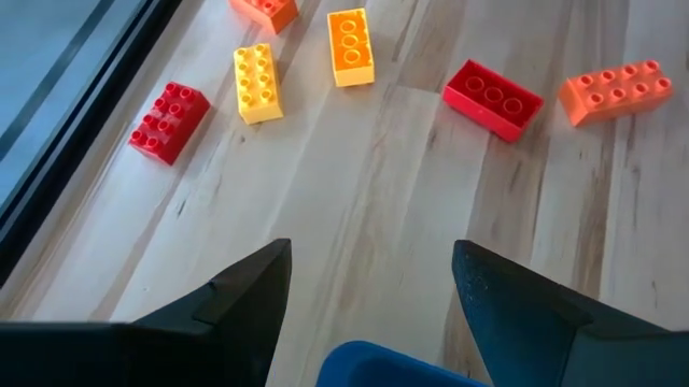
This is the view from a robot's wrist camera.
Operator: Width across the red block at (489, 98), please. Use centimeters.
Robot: 4 centimeters
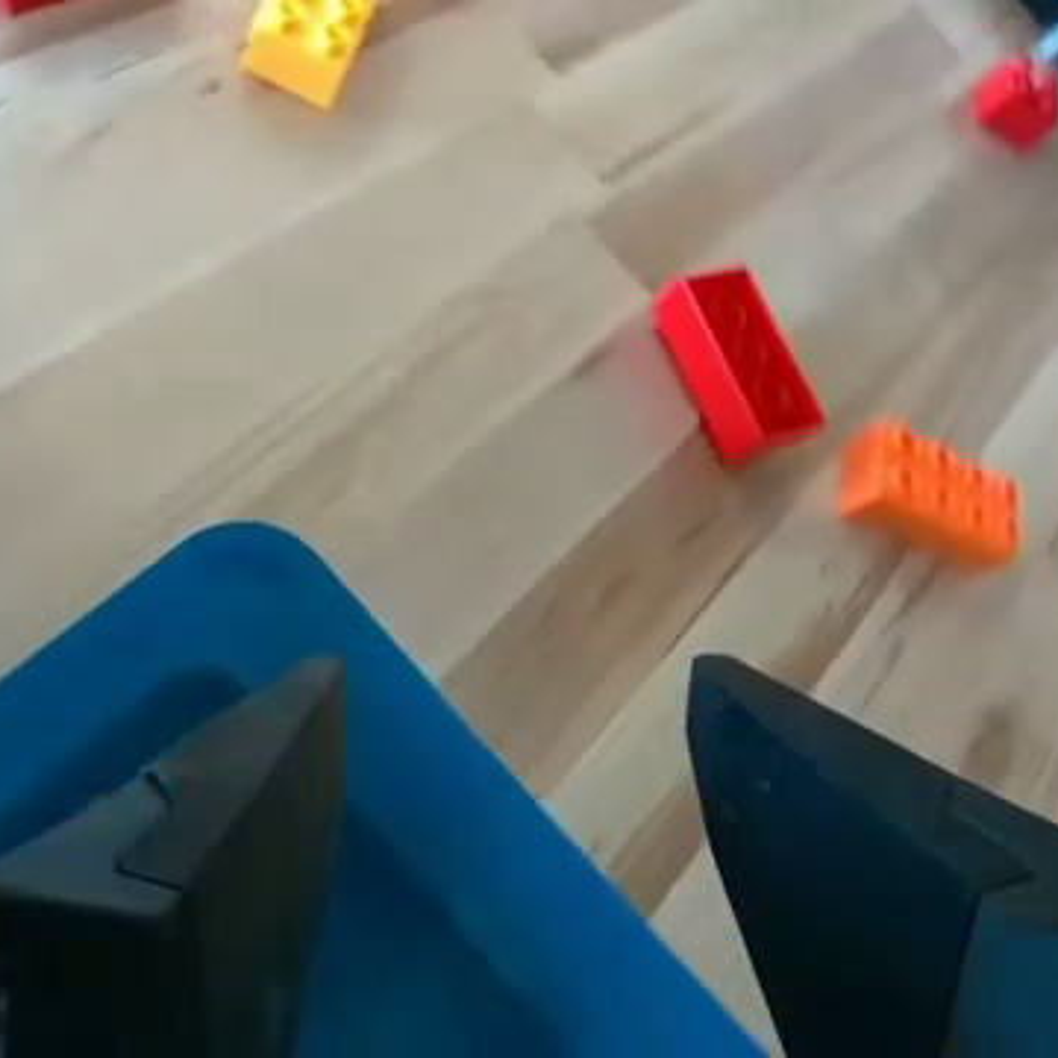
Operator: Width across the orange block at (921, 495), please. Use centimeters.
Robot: 3 centimeters
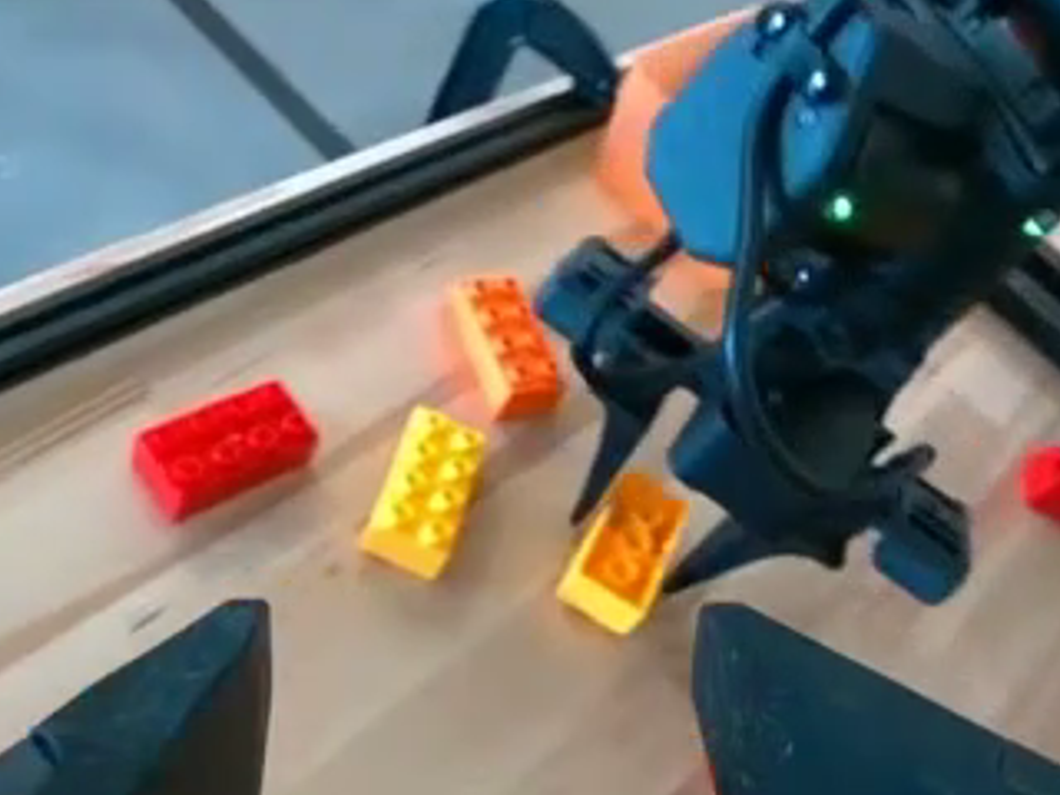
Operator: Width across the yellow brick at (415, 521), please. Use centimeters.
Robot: 3 centimeters
